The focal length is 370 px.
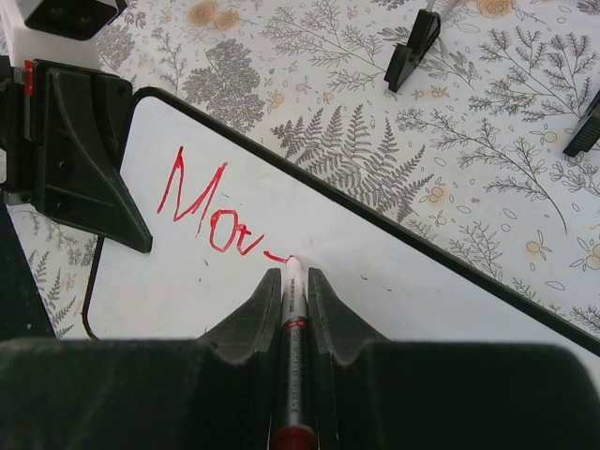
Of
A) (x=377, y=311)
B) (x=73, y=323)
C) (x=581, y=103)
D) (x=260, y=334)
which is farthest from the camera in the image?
(x=73, y=323)

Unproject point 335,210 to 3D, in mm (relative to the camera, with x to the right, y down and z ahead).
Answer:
(17, -9, 185)

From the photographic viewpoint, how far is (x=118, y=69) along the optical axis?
45.9 cm

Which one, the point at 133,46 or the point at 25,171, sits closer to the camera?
the point at 25,171

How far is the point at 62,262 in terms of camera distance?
0.390m

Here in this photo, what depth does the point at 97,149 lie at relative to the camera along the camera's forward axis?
23.9cm

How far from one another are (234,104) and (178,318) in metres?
0.235

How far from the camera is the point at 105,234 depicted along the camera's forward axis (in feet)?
0.827

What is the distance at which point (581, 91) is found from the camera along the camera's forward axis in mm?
284

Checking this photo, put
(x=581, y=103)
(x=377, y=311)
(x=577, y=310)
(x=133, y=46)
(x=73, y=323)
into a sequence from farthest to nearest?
1. (x=133, y=46)
2. (x=73, y=323)
3. (x=581, y=103)
4. (x=577, y=310)
5. (x=377, y=311)

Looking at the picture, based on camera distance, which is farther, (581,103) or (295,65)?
(295,65)

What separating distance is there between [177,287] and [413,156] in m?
0.213

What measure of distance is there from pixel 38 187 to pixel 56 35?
98 mm

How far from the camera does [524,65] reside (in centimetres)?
30.4

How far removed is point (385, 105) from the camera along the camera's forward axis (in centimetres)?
33.1

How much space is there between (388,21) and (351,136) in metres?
0.129

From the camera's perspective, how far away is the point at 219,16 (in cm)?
43.2

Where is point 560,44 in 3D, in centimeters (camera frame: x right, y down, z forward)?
(21.4, -15.2, 30.0)

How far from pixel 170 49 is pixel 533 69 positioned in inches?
15.23

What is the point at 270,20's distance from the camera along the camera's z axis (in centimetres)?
40.6

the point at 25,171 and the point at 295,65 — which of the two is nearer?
the point at 25,171

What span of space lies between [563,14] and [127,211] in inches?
15.02

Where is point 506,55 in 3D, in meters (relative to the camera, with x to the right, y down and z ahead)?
(0.176, -0.148, 0.311)
